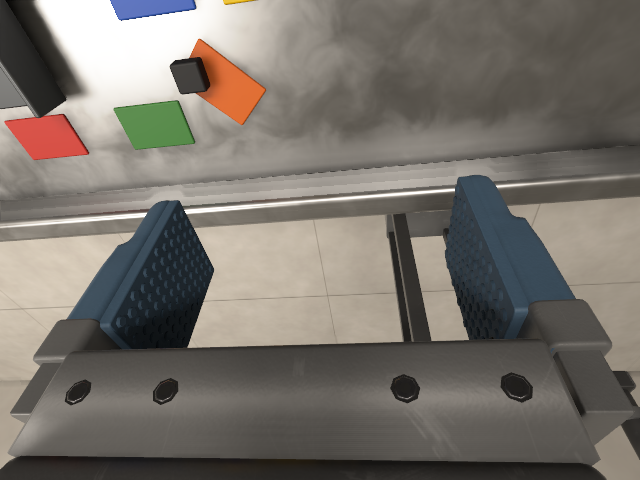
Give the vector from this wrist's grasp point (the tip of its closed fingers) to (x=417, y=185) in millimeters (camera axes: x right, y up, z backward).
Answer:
(124, 65, -314)

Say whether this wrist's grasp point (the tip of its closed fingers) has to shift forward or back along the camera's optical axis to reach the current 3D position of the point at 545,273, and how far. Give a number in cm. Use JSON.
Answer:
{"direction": "back", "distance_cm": 5.1}

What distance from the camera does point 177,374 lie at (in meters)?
0.07

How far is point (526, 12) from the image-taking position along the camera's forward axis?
0.36 m

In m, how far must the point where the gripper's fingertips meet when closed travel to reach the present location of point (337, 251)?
1.48

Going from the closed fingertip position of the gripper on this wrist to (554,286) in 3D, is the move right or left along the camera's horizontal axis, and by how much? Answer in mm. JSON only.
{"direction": "right", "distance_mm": 52}

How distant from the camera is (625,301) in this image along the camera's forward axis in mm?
1752

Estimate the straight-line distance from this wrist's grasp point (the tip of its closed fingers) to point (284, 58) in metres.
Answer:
0.34

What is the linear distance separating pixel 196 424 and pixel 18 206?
65.9 cm

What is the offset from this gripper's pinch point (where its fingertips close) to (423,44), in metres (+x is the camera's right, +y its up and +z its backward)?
(0.115, 0.212, -0.256)

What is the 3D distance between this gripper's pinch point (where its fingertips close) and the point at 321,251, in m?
1.48

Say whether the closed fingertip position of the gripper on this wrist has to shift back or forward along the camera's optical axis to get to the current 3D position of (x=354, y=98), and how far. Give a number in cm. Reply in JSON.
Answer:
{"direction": "forward", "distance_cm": 30.0}

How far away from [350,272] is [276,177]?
1.24 metres

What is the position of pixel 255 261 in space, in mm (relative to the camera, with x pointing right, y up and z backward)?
(-309, -103, -1678)

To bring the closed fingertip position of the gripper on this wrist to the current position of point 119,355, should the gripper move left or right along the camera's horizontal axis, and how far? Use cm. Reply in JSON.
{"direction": "left", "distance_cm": 4.1}

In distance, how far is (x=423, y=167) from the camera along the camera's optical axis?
473mm

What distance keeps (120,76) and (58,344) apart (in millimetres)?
449

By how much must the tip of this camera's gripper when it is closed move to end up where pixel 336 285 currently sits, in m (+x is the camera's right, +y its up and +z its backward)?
(0.084, -0.234, -1.641)

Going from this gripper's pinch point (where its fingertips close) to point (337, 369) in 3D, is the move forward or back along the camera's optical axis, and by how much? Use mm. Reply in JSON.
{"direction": "back", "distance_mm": 68}

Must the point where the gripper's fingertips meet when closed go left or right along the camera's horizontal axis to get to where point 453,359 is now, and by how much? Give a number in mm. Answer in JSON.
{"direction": "right", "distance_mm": 24}
